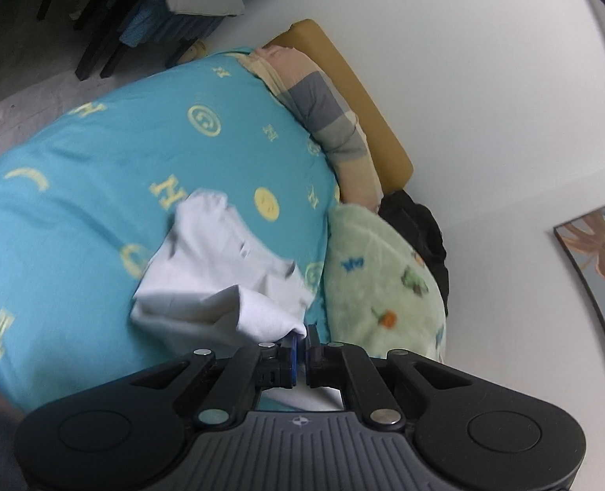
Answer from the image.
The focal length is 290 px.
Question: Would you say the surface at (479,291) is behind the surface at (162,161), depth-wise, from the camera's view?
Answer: yep

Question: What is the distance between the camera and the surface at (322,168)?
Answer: Roughly 85.8 cm from the viewpoint.

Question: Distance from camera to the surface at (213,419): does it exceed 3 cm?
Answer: yep

